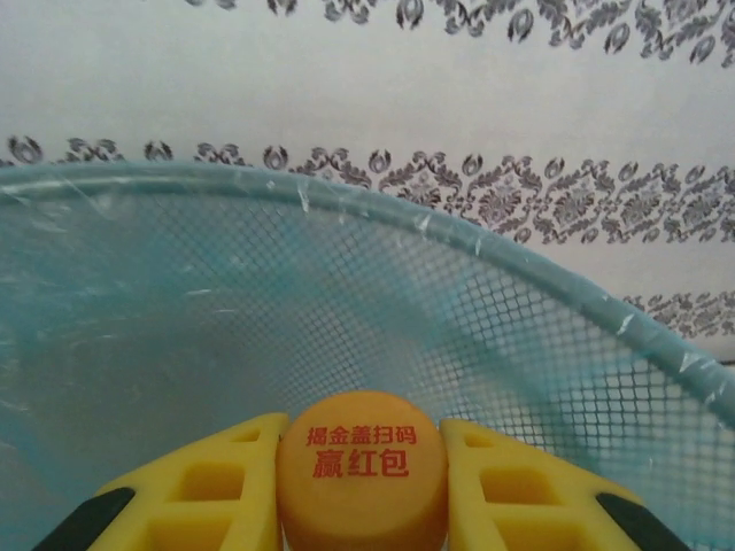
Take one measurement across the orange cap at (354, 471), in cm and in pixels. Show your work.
Actual size ≈ 2.8 cm
Opposite edges: (277, 471), (446, 471)
Size in the image = 446 - 277 = 169 px
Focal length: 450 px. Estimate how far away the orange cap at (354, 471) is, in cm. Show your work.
Depth = focal length * actual size / size in the image = 450 * 2.8 / 169 = 7.5 cm
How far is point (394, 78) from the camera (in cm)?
23.2
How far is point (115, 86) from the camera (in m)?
0.206
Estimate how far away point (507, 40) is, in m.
0.230
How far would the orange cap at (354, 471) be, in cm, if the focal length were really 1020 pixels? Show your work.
Depth = focal length * actual size / size in the image = 1020 * 2.8 / 169 = 16.9 cm
